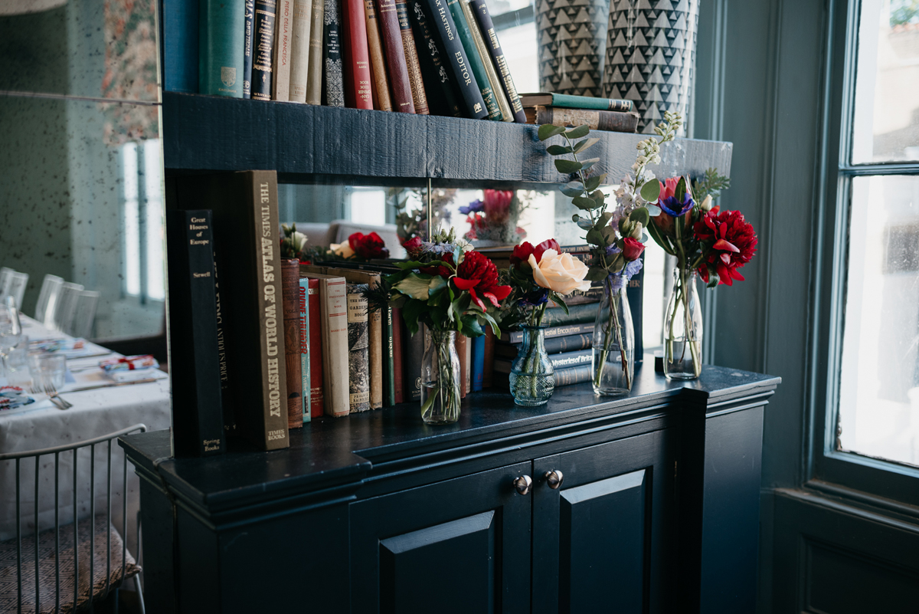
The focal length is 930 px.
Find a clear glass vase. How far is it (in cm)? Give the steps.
Pixel: (614, 340)
Edge pixels: (612, 395), (615, 275)
Size in the image = sqrt((615 - 612)^2 + (395 - 275)^2) = 120 px
True size: about 22.4 cm
Distance = focal length * true size / size in the image = 930 * 22.4 / 120 = 173.6 cm
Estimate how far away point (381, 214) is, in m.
1.802
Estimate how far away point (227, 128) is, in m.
1.354
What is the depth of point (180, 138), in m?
1.317
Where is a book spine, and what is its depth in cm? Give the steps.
Pixel: (268, 306)
Edge pixels: (263, 171), (274, 447)
Size in the image = sqrt((274 - 263)^2 + (447 - 171)^2) = 276 px
True size: about 39.9 cm
Distance = focal length * true size / size in the image = 930 * 39.9 / 276 = 134.4 cm
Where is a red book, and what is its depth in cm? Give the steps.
Pixel: (316, 352)
Edge pixels: (314, 280), (316, 416)
Size in the image = sqrt((316 - 314)^2 + (416 - 280)^2) = 136 px
True size: about 22.2 cm
Distance = focal length * true size / size in the image = 930 * 22.2 / 136 = 151.8 cm
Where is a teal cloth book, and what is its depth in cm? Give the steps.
Pixel: (305, 344)
Edge pixels: (303, 277), (305, 421)
Size in the image = sqrt((305 - 303)^2 + (421 - 277)^2) = 144 px
True size: about 22.7 cm
Distance = focal length * true size / size in the image = 930 * 22.7 / 144 = 146.6 cm
